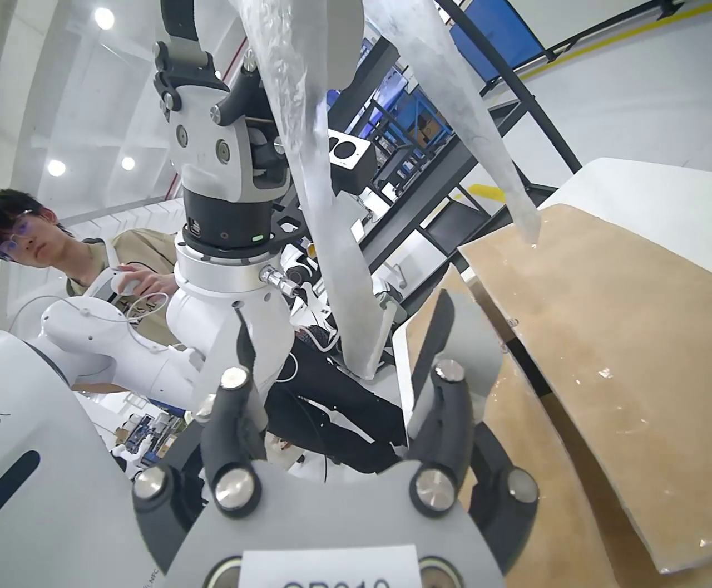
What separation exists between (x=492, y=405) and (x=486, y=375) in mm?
135

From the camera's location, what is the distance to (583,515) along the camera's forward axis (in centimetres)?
11.7

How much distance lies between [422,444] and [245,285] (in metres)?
0.169

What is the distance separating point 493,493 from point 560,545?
100mm

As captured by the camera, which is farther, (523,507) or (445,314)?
(445,314)

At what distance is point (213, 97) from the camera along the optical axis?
135 mm

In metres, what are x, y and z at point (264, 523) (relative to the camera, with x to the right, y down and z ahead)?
(-0.017, 0.045, 0.053)

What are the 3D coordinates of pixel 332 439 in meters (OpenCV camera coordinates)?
(-0.058, 0.489, 0.919)

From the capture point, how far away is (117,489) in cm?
30.1

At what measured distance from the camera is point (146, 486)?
2.49 inches

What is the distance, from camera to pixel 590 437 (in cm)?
11.9

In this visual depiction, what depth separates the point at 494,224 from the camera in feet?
3.471

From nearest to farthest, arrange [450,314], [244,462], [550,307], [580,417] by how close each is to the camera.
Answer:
[244,462] → [450,314] → [580,417] → [550,307]

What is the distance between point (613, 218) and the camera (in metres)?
0.391

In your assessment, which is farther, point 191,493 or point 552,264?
point 552,264

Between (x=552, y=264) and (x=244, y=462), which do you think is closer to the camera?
(x=244, y=462)

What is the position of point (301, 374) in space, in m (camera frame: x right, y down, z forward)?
(-0.154, 0.254, 0.870)

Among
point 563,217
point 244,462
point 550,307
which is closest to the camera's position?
point 244,462

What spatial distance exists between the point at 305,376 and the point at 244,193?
31.37 inches

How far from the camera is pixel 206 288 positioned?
0.657ft

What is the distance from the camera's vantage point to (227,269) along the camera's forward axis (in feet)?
0.615

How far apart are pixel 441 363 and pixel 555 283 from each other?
0.604 feet

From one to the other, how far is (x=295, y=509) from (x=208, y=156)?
16.8 cm
